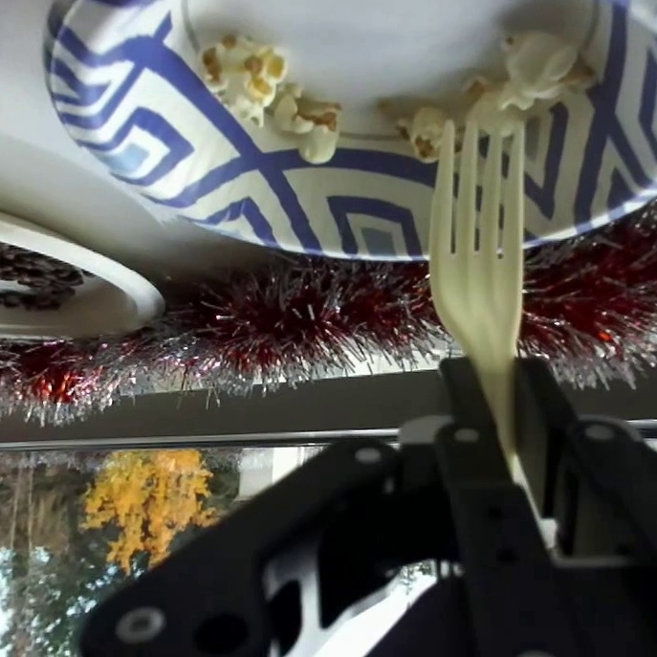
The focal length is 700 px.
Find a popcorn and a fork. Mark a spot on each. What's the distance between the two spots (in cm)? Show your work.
Popcorn: at (245, 67), depth ≈ 17.4 cm
Fork: at (474, 234), depth ≈ 17.9 cm
Difference in the image plane ≈ 7.1 cm
Depth difference = 17.9 - 17.4 = 0.5 cm
Total distance = √(difference in the image plane² + depth difference²) = √(7.1² + 0.5²) = 7.1 cm
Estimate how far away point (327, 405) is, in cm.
57.0
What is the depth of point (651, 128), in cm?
16.5
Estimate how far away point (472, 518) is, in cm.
9.5
